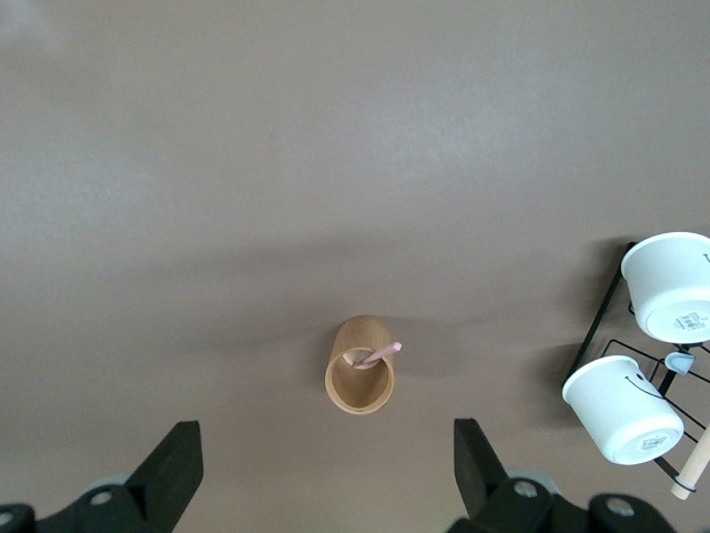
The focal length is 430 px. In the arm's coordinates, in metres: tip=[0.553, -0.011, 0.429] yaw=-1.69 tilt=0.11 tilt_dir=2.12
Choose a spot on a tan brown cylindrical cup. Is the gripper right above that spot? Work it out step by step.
Tan brown cylindrical cup: pixel (358, 391)
Where the gripper would land: (373, 254)
Gap right in the picture: about -0.016 m
Gap up in the picture: about -0.162 m
Picture right, in the arm's axes = (cos(yaw), sin(yaw)) = (cos(-1.69), sin(-1.69)) = (-0.119, -0.993)
Picture up, in the arm's axes = (-sin(yaw), cos(yaw)) = (0.993, -0.119)
Move = gap right * picture right + gap up * picture up = -0.016 * (-0.119, -0.993) + (-0.162) * (0.993, -0.119) = (-0.159, 0.035) m
Target = tip + move = (0.553, -0.011) + (-0.159, 0.035) = (0.394, 0.024) m
Distance to move = sqrt((-0.159)^2 + 0.035^2) = 0.163 m
Lined up (within 0.02 m)? 0.163 >= 0.02, so no
